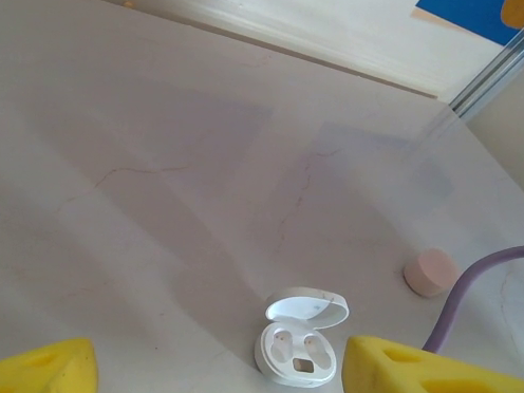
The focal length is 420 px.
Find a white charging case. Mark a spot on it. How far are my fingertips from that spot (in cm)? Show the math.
Where the fingertips would meet: at (219, 357), depth: about 9.4 cm
White charging case: at (293, 354), depth: about 27.5 cm
Forward = object depth - fingertip depth = 27.5 - 9.4 = 18.1 cm
Right of the fingertips: about 5.2 cm
Down from the fingertips: about 6.6 cm
Straight-line distance = sqrt(forward^2 + right^2 + down^2) = sqrt(18.1^2 + 5.2^2 + 6.6^2) = 20.0 cm
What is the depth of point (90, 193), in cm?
31.5
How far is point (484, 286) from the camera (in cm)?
45.7
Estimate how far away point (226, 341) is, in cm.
28.3
